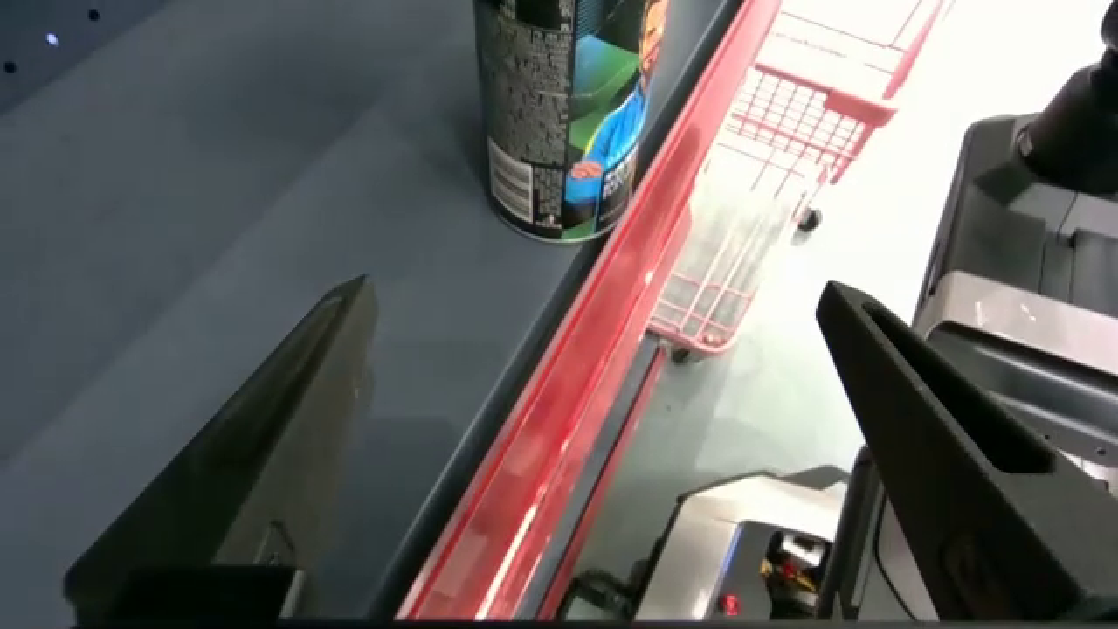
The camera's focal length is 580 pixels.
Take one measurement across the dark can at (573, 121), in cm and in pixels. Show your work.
Physical span ≈ 6.1 cm
Endpoints: (486, 121), (643, 121)
Span in the image = 643 − 486 = 157 px
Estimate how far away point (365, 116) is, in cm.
29.4
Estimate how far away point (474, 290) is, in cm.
24.3
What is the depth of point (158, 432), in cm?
21.2
